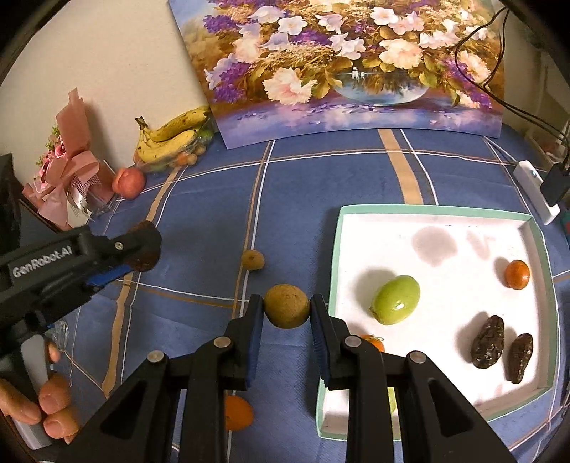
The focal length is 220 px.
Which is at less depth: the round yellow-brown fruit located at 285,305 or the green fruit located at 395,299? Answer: The round yellow-brown fruit
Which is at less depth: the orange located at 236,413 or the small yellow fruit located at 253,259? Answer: The orange
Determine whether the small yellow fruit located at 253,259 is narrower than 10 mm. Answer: No
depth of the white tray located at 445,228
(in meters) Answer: 0.206 m
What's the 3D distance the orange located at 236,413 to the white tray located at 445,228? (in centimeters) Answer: 29.5 cm
